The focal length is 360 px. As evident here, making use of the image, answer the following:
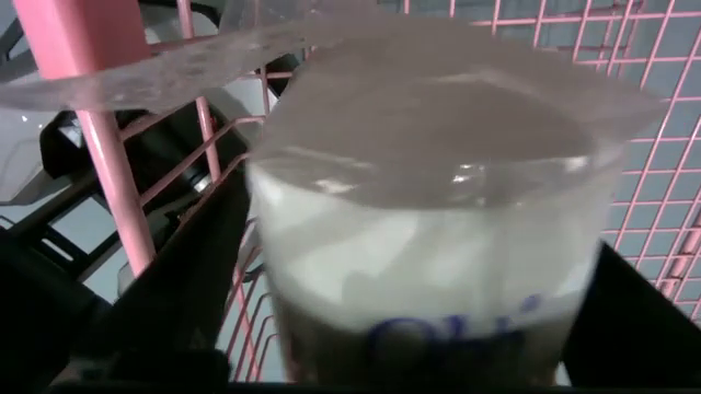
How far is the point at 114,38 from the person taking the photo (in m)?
0.099

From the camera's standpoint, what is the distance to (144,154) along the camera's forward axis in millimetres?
615

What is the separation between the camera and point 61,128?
0.605 metres

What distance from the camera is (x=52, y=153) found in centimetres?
62.0

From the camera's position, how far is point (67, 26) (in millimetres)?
90

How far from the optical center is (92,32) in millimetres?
93

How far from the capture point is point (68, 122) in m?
0.598

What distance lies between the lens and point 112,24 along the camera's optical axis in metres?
0.099

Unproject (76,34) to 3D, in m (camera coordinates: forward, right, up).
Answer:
(0.091, -0.068, 0.041)

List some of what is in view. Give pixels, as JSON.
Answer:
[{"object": "wrapped white pack", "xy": [439, 273]}, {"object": "plastic-wrapped white tissue-roll pack", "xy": [439, 296]}]
